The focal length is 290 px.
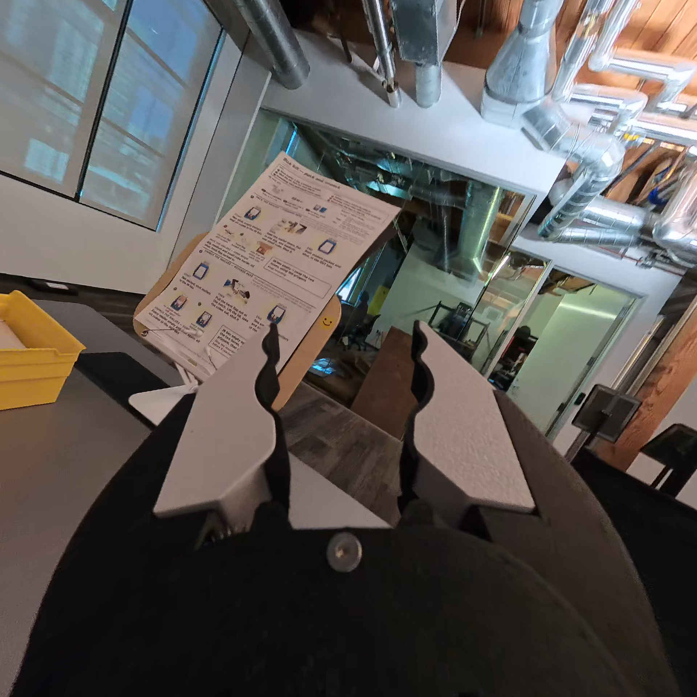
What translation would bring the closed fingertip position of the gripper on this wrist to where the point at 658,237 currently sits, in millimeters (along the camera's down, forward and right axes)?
(-844, 2116, 2408)

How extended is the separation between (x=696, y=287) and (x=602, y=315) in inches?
31.01

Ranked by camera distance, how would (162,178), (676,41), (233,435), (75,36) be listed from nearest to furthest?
1. (233,435)
2. (676,41)
3. (75,36)
4. (162,178)

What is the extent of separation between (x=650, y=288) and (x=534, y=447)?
14.403ft

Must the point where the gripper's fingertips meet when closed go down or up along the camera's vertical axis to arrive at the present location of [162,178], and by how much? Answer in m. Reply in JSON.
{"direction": "up", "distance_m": 1.708}

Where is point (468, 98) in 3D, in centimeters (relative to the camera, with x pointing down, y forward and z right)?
(-208.1, 243.2, 99.5)

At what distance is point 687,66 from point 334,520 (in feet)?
9.884

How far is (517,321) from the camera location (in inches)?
137.49

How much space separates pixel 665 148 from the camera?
2575 millimetres

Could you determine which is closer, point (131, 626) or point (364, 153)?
point (131, 626)

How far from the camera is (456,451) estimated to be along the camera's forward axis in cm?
7.2

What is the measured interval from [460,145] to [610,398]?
2.245m

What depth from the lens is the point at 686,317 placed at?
2.100m

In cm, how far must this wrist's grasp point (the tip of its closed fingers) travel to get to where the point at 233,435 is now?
9.0

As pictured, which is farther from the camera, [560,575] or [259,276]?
[259,276]

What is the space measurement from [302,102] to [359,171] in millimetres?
1412

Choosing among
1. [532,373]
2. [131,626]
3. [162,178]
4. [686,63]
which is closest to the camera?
[131,626]

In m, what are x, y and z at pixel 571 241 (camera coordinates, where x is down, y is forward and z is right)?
(-1.073, 2.936, 2.243)

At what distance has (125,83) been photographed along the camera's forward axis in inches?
93.97

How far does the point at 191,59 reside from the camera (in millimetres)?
2700

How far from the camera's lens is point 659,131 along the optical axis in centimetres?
188.0

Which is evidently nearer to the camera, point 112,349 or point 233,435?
point 233,435

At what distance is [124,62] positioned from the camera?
2.327 metres

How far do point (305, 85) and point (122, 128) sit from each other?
1.720m

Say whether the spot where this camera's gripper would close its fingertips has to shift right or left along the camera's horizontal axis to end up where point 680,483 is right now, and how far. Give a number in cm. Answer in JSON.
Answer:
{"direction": "right", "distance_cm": 138.0}

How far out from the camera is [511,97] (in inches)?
81.85

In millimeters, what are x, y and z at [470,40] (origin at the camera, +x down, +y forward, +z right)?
(-2567, 2434, 1017)
